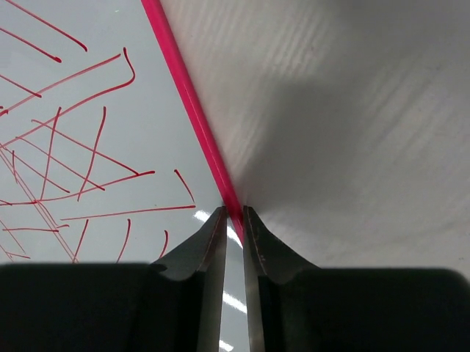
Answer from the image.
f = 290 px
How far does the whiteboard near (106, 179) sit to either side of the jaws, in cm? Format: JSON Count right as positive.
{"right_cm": -7.9}
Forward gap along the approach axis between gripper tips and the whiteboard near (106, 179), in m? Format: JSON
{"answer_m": 0.031}
